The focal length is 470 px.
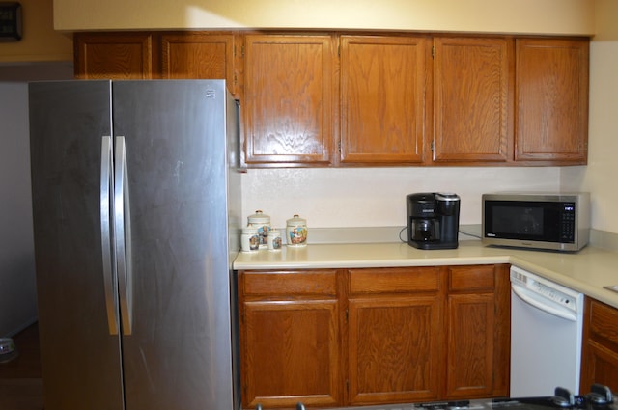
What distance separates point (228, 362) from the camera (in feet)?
7.22

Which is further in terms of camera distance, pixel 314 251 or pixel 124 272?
pixel 314 251

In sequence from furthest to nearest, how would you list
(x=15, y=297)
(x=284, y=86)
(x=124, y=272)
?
(x=15, y=297)
(x=284, y=86)
(x=124, y=272)

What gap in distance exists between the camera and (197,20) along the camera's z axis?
254 cm

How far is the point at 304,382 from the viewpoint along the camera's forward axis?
95.4 inches

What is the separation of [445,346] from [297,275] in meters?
0.87

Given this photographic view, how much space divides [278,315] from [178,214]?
0.73m

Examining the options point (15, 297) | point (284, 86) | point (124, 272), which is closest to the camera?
point (124, 272)

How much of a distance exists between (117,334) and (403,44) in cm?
212

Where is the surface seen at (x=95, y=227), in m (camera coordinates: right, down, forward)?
(-0.96, 0.10, 2.10)

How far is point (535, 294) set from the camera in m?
2.16

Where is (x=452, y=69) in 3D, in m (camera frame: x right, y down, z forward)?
(0.82, -0.78, 2.69)

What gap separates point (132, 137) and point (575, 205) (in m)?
2.26

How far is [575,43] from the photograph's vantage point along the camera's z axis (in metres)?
2.75

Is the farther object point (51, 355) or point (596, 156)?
point (596, 156)

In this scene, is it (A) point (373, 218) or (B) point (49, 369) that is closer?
(B) point (49, 369)

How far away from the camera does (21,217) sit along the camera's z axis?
4207 mm

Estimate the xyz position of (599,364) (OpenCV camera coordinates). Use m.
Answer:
(1.10, 0.60, 1.77)

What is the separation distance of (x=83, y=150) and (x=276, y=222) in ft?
4.06

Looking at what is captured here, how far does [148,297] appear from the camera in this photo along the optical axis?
214 centimetres

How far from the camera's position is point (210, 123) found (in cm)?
213

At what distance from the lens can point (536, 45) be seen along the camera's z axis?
2.73 meters

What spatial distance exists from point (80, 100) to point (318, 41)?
1.28 meters
